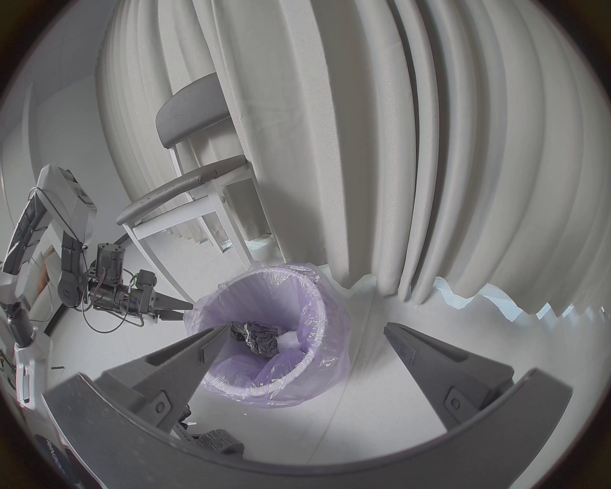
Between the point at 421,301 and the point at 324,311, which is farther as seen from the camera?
the point at 421,301

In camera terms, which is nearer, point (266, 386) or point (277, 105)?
point (266, 386)

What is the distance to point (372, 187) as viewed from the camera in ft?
1.15

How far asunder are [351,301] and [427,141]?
45.0 centimetres

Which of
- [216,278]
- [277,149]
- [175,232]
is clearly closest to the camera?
[277,149]

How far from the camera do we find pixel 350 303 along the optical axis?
483mm

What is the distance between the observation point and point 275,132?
343 mm

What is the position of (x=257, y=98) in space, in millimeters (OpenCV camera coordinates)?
(-107, -335, 288)

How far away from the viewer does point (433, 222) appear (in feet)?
0.86

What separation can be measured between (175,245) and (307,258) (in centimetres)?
114.3

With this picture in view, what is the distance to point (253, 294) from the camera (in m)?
0.32

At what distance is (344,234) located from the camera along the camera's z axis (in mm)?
383

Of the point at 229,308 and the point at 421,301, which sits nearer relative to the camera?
the point at 229,308

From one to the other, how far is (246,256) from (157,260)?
0.34 m

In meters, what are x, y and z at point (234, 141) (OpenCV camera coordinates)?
(-0.294, -0.437, 0.587)

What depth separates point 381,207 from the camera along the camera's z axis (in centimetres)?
36.8

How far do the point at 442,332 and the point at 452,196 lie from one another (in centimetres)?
37.2

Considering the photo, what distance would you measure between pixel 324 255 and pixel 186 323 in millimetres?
460

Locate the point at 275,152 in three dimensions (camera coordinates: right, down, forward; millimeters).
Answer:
(-73, -231, 371)

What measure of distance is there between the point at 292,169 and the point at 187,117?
518 mm

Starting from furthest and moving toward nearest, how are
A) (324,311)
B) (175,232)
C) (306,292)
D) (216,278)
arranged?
(175,232) → (216,278) → (306,292) → (324,311)

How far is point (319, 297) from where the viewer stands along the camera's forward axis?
24.9cm

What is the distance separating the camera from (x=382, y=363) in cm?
32.7
